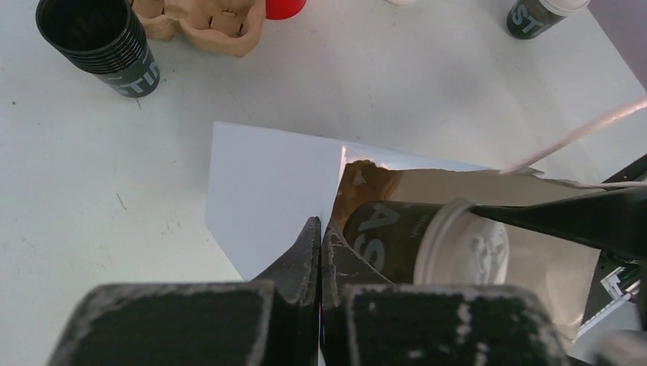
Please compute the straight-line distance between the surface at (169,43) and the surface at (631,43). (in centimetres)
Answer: 83.6
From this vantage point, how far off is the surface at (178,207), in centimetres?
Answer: 43.9
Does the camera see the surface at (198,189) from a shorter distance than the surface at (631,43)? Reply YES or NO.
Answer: YES
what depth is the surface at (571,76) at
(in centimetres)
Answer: 57.2
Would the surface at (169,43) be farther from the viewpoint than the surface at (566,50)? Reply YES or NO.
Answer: NO
